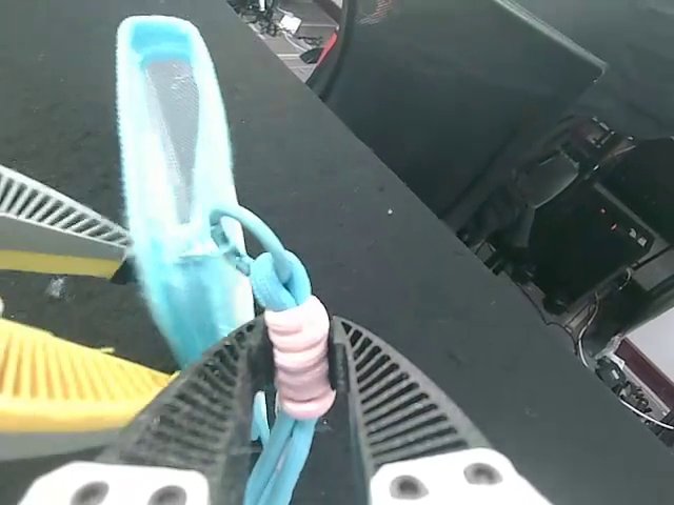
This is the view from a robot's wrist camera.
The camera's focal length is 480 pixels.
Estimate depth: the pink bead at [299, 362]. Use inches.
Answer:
It's about 5 inches away.
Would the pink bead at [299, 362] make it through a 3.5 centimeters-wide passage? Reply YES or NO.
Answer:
YES
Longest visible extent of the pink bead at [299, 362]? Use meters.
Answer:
Approximately 0.03 meters.
